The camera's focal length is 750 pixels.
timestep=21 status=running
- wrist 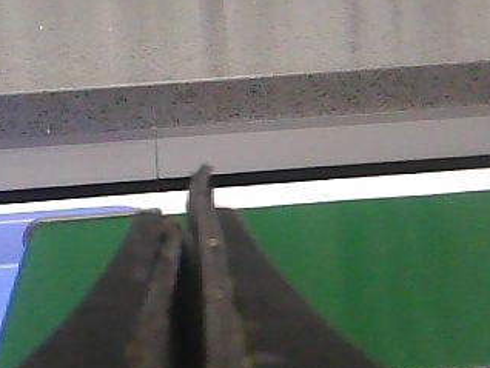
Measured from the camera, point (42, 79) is 24 inches away.
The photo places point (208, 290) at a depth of 4 inches.
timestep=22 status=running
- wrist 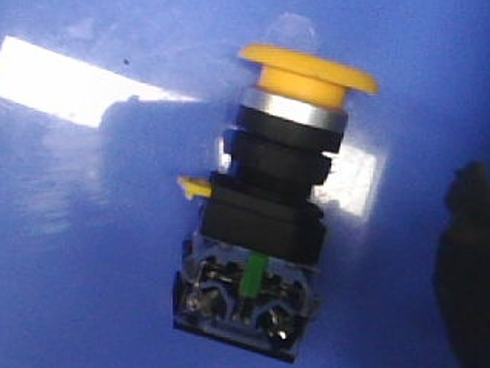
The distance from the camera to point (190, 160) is 9 inches.
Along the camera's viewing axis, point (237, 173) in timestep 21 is 25 inches out.
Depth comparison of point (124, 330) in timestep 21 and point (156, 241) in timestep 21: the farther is point (156, 241) in timestep 21.
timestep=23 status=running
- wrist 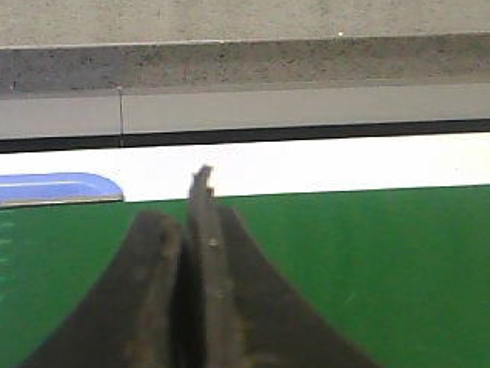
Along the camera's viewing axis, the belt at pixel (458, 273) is 16 inches out.
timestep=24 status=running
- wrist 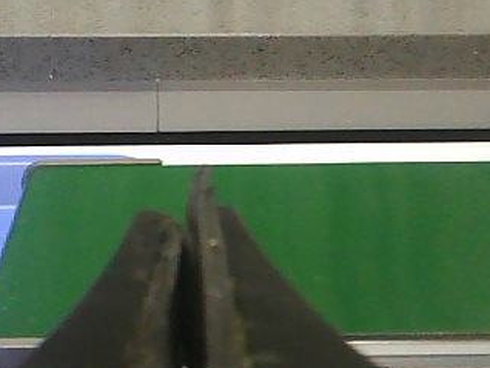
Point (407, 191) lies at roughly 17 inches from the camera.
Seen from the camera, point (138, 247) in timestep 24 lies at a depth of 4 inches.
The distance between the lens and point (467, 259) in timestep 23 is 16 inches.
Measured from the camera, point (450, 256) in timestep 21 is 16 inches away.
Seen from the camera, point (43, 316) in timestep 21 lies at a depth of 14 inches.
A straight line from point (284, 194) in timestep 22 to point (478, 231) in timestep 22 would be 4 inches long.
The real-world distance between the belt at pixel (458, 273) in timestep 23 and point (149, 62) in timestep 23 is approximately 11 inches.
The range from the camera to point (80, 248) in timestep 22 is 9 inches.
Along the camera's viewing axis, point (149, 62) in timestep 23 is 23 inches out.
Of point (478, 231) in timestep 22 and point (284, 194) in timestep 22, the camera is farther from point (284, 194) in timestep 22.
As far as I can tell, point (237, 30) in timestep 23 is 24 inches from the camera.
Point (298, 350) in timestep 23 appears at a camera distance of 3 inches.
